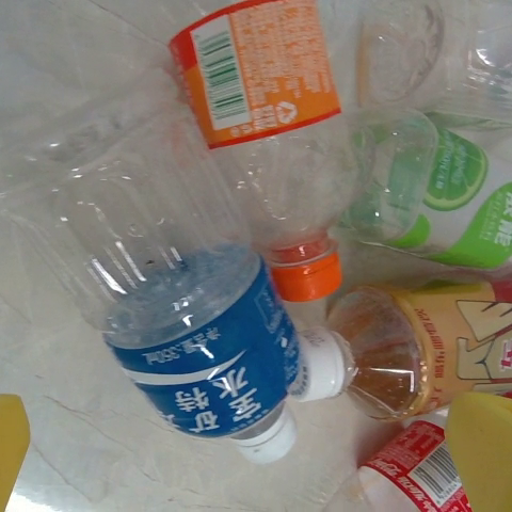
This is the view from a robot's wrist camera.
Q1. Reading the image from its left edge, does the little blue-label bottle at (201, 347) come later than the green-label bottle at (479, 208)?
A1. No

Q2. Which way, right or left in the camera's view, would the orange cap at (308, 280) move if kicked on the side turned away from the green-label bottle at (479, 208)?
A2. Right

